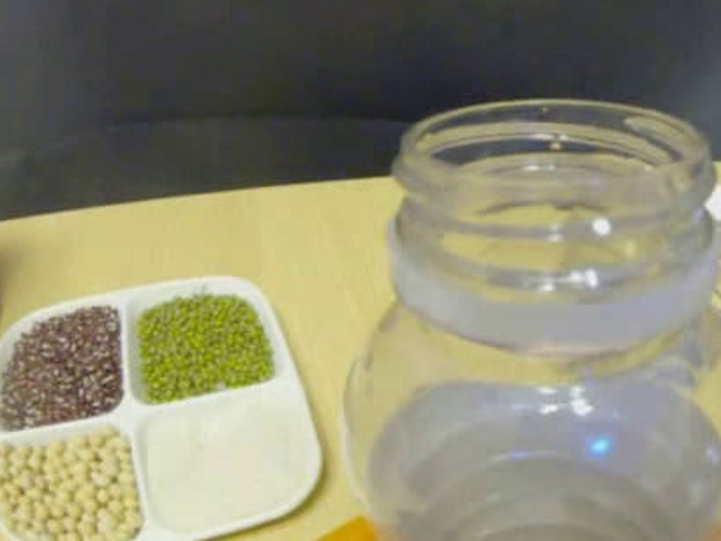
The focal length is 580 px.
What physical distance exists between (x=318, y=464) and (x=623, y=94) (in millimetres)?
520

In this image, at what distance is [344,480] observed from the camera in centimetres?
21.5

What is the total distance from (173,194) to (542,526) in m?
0.524

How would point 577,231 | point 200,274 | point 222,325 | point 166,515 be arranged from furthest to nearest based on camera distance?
point 200,274 > point 222,325 > point 166,515 > point 577,231

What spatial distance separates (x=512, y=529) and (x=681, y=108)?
627 millimetres

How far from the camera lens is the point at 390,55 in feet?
1.578

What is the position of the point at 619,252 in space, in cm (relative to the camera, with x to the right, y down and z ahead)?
(2.9, -0.2, 6.1)

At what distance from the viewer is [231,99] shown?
19.16 inches

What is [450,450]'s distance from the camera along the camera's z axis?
0.250 ft

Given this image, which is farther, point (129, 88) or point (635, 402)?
point (129, 88)

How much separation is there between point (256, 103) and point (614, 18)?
351 millimetres

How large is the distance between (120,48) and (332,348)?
364 millimetres

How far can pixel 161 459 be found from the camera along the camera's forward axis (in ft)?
0.694

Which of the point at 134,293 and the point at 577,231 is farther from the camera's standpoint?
the point at 134,293

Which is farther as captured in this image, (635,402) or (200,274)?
(200,274)

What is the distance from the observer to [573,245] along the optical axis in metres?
0.062

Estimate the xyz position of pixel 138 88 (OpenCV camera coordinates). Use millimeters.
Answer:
(-209, -176, 462)

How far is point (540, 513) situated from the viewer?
0.230 ft

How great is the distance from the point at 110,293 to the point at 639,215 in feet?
0.933

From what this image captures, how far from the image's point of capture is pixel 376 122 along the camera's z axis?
0.522 metres

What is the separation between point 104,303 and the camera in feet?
0.927

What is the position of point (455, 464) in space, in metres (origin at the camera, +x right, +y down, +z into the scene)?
(0.012, 0.031, 0.076)

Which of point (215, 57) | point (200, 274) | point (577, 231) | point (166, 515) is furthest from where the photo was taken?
point (215, 57)
